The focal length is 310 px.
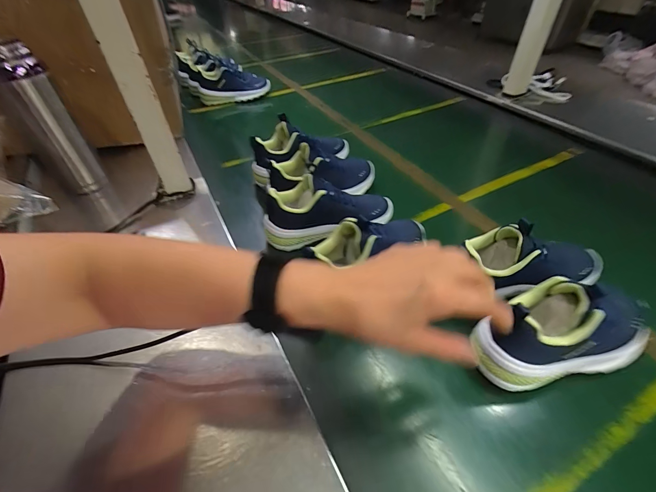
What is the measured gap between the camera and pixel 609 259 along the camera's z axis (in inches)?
26.96

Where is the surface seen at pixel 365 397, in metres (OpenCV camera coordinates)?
(0.044, 0.180, 0.371)

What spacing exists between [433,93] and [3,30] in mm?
1171

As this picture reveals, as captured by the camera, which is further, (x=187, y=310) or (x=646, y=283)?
(x=646, y=283)

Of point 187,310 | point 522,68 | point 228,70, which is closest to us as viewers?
point 187,310

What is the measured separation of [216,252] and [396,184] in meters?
0.440

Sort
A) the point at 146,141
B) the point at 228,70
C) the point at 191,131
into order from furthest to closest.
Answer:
the point at 191,131 → the point at 228,70 → the point at 146,141

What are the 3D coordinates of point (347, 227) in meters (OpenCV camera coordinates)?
(0.023, -0.022, 0.377)

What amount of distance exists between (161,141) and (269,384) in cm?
38.3

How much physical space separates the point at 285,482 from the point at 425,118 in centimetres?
85.5

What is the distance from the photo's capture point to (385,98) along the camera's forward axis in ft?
3.945

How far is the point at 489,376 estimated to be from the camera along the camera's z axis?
0.326 meters

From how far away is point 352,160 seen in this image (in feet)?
1.977

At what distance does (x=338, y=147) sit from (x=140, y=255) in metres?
0.486

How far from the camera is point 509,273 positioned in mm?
359

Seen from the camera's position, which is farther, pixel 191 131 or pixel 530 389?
pixel 191 131

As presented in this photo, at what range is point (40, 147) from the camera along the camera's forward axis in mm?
501

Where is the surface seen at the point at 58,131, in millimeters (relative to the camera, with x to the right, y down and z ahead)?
(-421, -178, 489)

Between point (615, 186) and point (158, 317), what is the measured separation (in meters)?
0.849

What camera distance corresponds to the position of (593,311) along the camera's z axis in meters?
0.290

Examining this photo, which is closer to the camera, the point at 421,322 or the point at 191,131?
the point at 421,322

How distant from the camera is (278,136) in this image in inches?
23.92

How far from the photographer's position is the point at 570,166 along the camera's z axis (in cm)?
64.6
